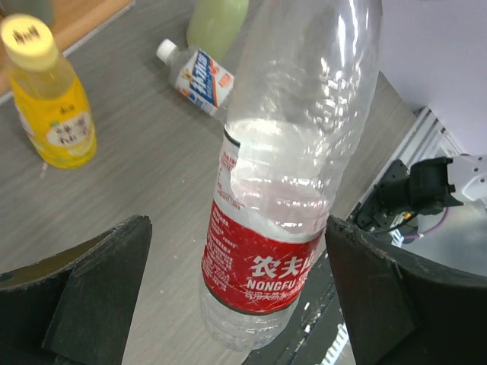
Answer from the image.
### how far ahead along the gripper direction is the small white cap at pixel 166,49
Give it in inches. Round it.
14 inches

### Am I closer to the red label at pixel 256,274 or to the yellow bottle at pixel 51,100?
The red label

### fingertips to the yellow cap at pixel 27,38, forward component along the tool axis only, in inches? Round it.
5 inches

